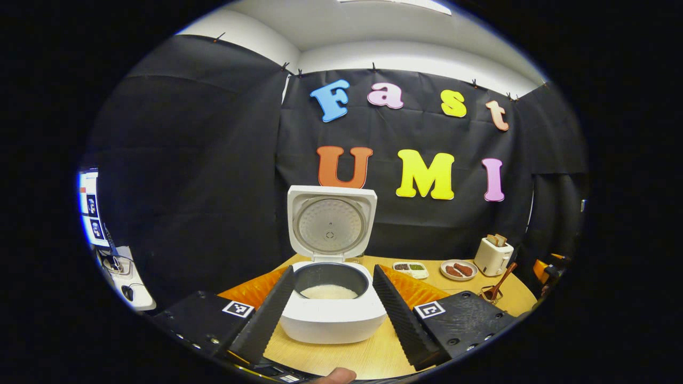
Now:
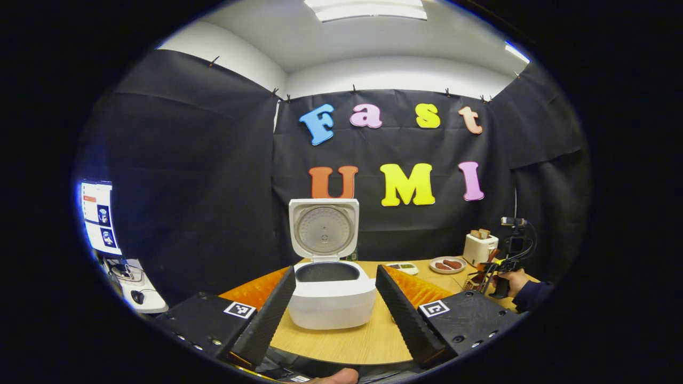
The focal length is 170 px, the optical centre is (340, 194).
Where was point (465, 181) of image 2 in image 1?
[487, 179]
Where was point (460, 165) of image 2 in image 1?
[483, 161]
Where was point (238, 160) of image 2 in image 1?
[238, 136]
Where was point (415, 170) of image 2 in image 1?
[436, 160]
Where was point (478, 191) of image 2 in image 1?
[499, 192]
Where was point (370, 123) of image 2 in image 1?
[389, 103]
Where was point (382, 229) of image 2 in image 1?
[393, 221]
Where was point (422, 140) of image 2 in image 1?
[445, 128]
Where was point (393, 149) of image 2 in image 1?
[413, 134]
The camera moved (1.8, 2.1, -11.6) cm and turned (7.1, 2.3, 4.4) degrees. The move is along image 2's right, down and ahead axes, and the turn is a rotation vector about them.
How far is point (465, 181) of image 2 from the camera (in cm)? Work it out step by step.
Match in image 1: (487, 179)
Lens distortion: too large to triangulate
Depth ≈ 90.2 cm
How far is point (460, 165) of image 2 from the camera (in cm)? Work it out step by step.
Match in image 1: (483, 161)
Lens distortion: too large to triangulate
Depth ≈ 92.2 cm
